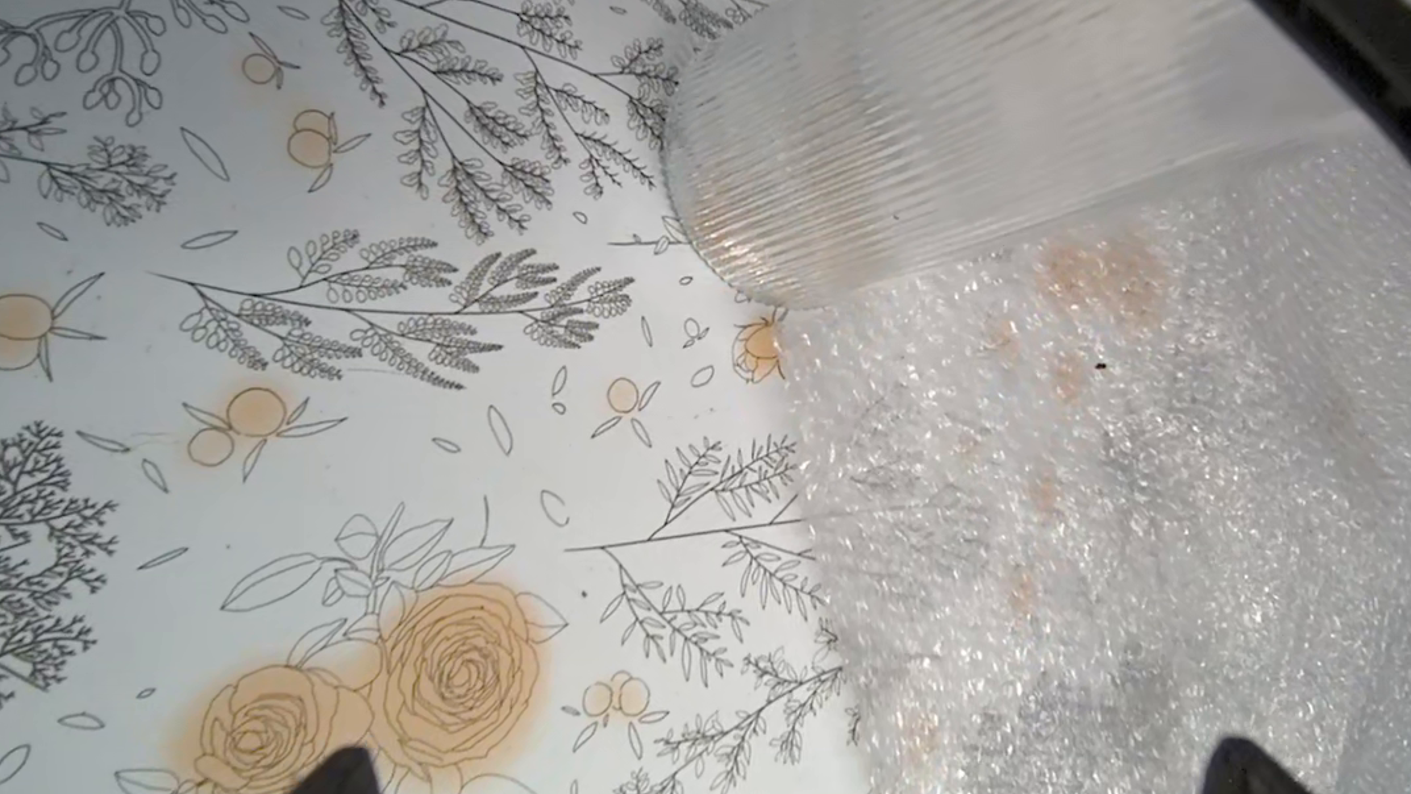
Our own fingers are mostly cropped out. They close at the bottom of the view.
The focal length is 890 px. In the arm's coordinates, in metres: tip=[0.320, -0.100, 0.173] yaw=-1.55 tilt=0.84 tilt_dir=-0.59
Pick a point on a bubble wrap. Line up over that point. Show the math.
Bubble wrap: pixel (1219, 478)
Spot straight below the gripper: (451, 598)
Gap right in the picture ~ 0.322 m
Gap up in the picture ~ 0.022 m
Picture right, in the arm's axes = (cos(yaw), sin(yaw)) = (cos(-1.55), sin(-1.55)) = (0.021, -1.000)
Picture up, in the arm's axes = (-sin(yaw), cos(yaw)) = (1.000, 0.021)
Move = gap right * picture right + gap up * picture up = 0.322 * (0.021, -1.000) + 0.022 * (1.000, 0.021) = (0.029, -0.322) m
New position = tip + move = (0.320, -0.100) + (0.029, -0.322) = (0.349, -0.422) m
Distance to move = sqrt(0.029**2 + (-0.322)**2) = 0.323 m
Lined up before moving (within 0.02 m)? 0.323 >= 0.02, so no
